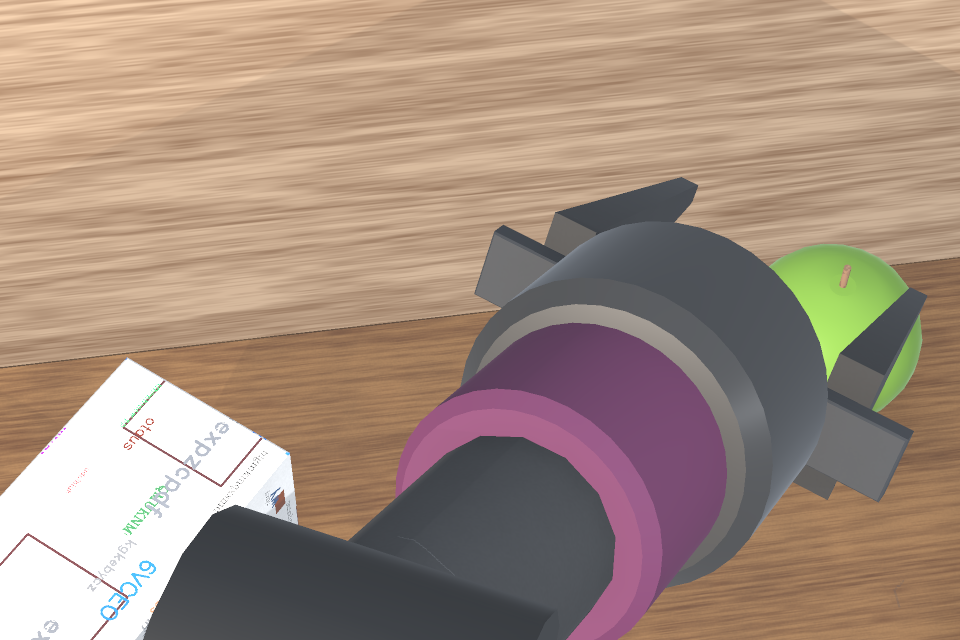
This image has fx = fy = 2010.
- Who is nearer to the camera, pixel <697, 633> or pixel <501, 106>?
= pixel <697, 633>
- Who is nearer to the camera, pixel <750, 467> or pixel <238, 478>?
= pixel <750, 467>
- Who is nearer to the camera, pixel <98, 485> or pixel <593, 276>?
= pixel <593, 276>
- If you stretched a string from pixel <98, 485> straight to pixel <238, 478>, how long would it be, in cm?
= 4.3
